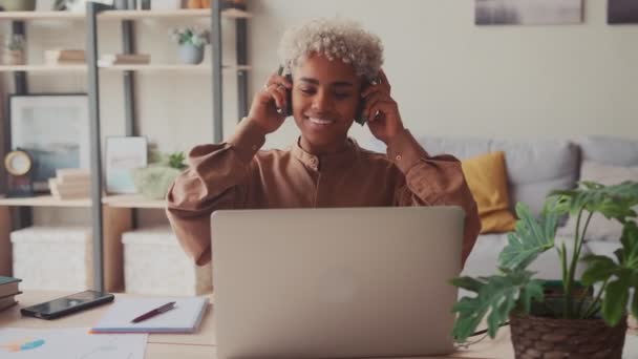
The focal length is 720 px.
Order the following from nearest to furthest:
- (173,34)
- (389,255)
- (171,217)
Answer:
1. (389,255)
2. (171,217)
3. (173,34)

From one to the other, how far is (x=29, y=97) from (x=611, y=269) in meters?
3.74

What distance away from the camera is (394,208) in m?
1.09

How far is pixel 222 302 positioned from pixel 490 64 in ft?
9.70

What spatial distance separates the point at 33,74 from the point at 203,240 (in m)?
2.96

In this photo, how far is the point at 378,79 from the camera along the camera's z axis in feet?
5.51

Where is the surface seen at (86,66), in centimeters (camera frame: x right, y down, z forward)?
(-116, -56, 359)

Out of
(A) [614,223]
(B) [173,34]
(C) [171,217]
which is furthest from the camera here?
(B) [173,34]

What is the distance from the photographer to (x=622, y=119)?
3.64 m

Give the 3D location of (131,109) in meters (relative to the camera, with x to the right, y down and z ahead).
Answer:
(-1.05, -0.39, 4.00)

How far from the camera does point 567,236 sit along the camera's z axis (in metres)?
3.22

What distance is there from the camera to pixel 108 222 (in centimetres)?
378

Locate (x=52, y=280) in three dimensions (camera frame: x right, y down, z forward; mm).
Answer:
(-1393, 530, 3750)

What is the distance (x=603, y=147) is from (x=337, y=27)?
2269mm

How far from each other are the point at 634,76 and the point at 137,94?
264 centimetres

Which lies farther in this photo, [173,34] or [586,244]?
[173,34]

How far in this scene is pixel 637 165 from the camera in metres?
3.39

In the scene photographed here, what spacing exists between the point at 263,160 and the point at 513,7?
7.75 ft

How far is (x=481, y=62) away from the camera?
12.3 feet

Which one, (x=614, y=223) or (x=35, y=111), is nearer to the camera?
(x=614, y=223)

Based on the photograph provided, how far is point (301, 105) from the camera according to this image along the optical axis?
1.59 m

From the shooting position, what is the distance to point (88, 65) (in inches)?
139

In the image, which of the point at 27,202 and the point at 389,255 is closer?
the point at 389,255
